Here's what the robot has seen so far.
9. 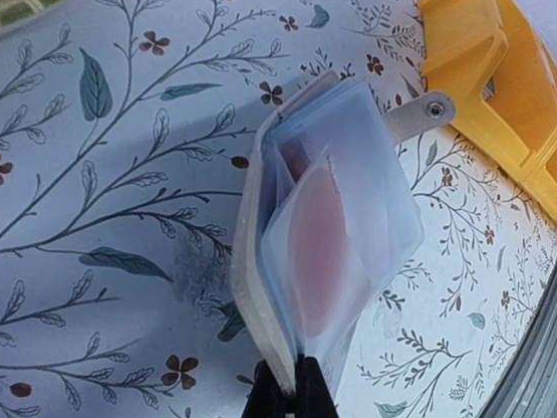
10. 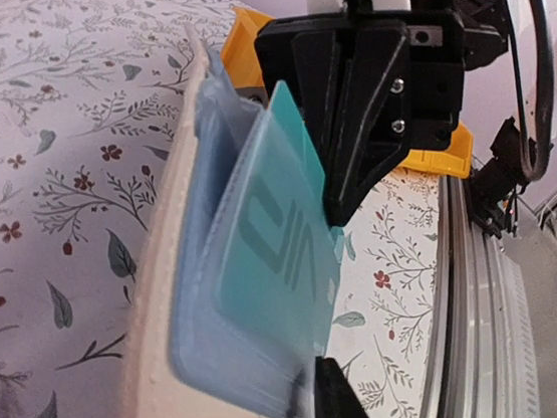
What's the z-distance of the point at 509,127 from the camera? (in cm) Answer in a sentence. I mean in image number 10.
The distance from the camera to the point at 509,127 is 42.5 cm.

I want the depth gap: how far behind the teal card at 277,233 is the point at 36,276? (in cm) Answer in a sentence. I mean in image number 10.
The range offset of the point at 36,276 beyond the teal card at 277,233 is 6.7 cm.

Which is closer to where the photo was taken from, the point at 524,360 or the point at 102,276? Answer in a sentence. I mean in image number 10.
Between the point at 524,360 and the point at 102,276, the one closer to the camera is the point at 102,276.

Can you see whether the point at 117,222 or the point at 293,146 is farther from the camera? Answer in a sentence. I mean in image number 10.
As for the point at 117,222 and the point at 293,146, the farther away is the point at 117,222.

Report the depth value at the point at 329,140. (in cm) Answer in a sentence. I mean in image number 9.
The image puts the point at 329,140 at a depth of 13.6 cm.

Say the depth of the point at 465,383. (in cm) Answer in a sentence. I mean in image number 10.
The point at 465,383 lies at roughly 22.5 cm from the camera.

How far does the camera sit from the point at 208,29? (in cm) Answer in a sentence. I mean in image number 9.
The distance from the camera to the point at 208,29 is 15.2 cm.

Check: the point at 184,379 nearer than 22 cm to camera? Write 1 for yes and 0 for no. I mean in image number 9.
1

